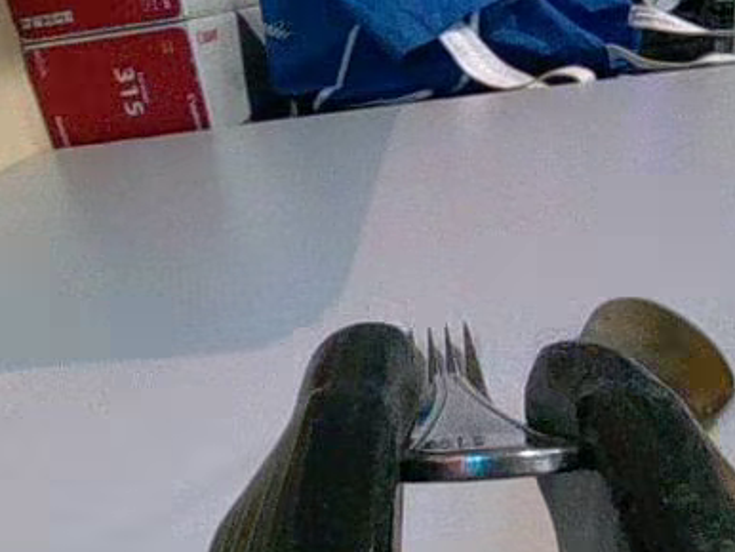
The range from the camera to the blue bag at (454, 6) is 717 millimetres.
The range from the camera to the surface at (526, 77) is 696 millimetres.
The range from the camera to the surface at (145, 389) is 262 millimetres.
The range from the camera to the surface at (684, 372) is 203 millimetres.
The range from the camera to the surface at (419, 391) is 92 millimetres.
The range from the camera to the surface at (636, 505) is 64 millimetres.
